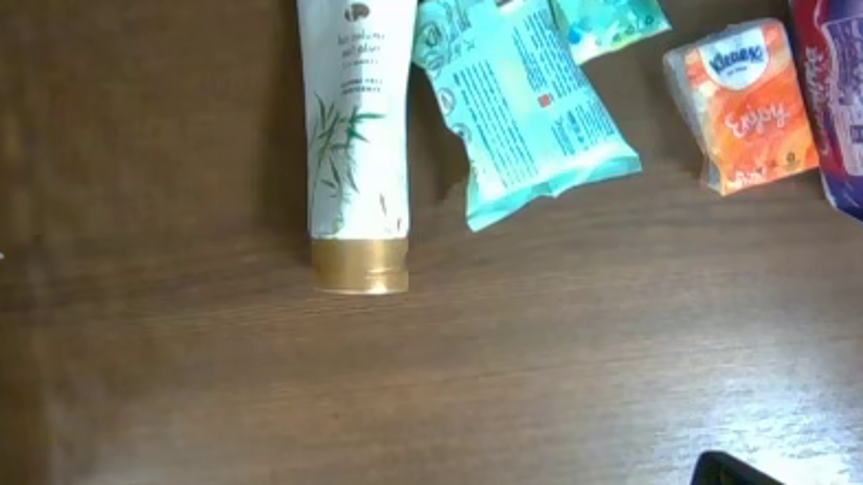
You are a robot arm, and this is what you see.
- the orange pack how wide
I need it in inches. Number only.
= 2.1
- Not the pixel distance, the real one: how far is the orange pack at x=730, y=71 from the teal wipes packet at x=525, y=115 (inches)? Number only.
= 4.1
